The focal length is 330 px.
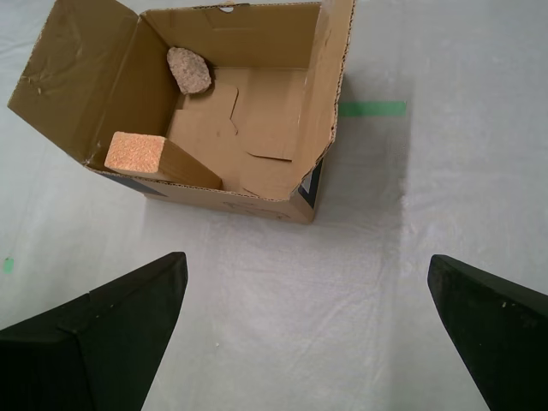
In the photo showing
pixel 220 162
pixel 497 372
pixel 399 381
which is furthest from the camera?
pixel 220 162

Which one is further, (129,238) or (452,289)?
(129,238)

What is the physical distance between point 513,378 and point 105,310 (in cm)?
8.9

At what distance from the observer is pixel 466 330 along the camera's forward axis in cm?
8.8

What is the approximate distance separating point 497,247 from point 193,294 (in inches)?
11.37

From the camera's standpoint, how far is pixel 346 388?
0.282 meters

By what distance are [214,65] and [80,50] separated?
156mm

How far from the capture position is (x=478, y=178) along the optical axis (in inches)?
11.99

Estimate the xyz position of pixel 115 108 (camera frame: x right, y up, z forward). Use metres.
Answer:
(-0.170, 0.102, 0.341)

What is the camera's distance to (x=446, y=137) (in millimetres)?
323

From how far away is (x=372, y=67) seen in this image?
36.2 cm

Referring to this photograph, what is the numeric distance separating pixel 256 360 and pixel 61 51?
328 mm

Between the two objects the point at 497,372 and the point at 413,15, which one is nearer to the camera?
the point at 497,372

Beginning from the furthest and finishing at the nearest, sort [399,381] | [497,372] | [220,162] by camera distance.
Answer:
[220,162]
[399,381]
[497,372]

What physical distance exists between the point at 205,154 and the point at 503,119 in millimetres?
310

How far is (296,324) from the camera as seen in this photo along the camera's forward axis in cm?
30.9

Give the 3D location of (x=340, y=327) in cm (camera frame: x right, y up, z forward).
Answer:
(5.5, -10.9, 29.8)

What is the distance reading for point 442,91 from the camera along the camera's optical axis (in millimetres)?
337

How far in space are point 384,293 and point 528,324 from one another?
238mm

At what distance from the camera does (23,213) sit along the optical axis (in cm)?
43.7

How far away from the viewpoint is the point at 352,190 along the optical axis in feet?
1.080

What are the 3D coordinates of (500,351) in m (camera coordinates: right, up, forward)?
(0.052, -0.034, 0.077)

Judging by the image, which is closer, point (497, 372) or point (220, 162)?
point (497, 372)
